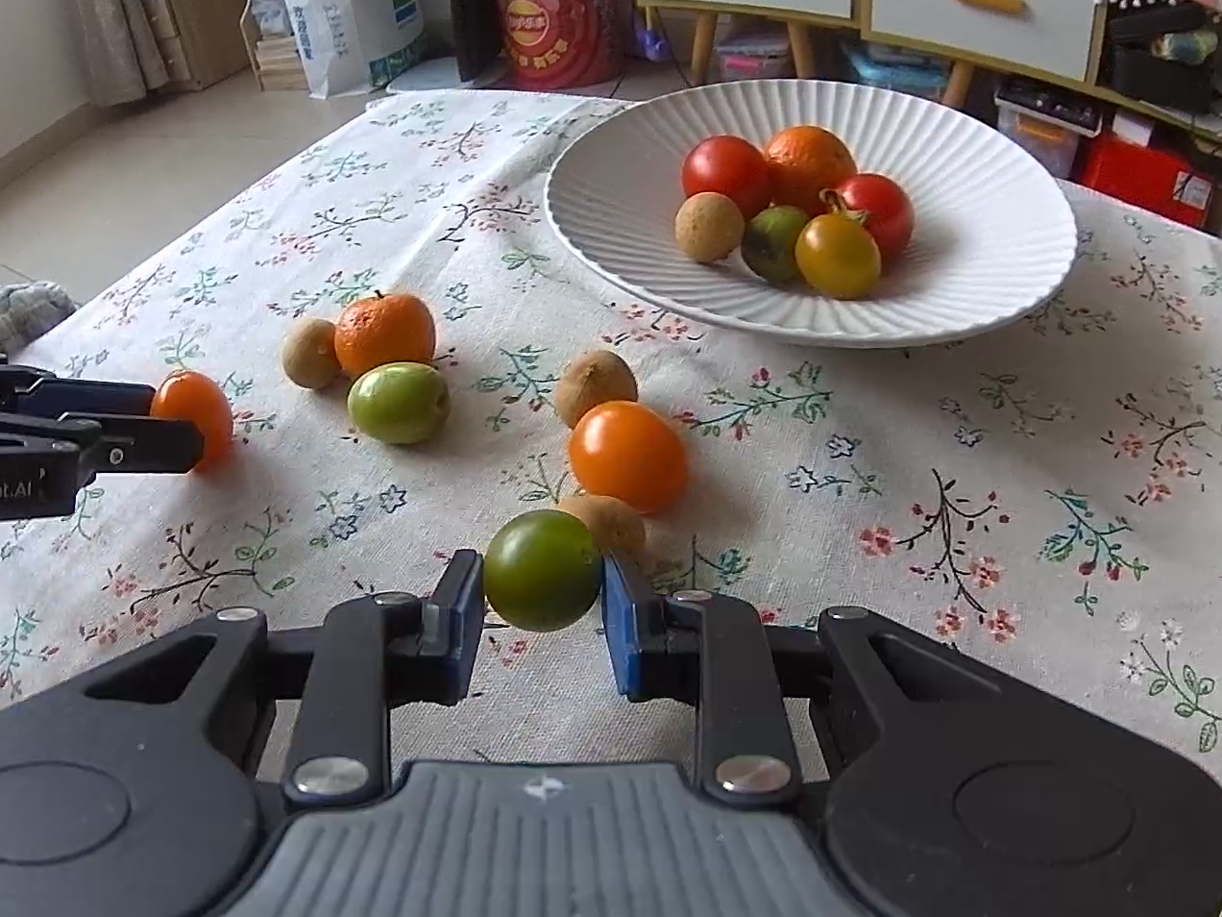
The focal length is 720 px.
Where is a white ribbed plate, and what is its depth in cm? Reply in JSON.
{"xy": [991, 248], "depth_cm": 22.5}
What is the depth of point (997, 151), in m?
0.254
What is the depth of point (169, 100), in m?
1.918
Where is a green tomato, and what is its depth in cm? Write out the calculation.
Location: (544, 556)
Edges: (542, 509), (542, 631)
Span in the image = 631 - 509 = 122 px
True span ≈ 2.4 cm
Depth = focal length * true span / span in the image = 720 * 2.4 / 122 = 14.2 cm
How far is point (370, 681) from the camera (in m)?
0.074
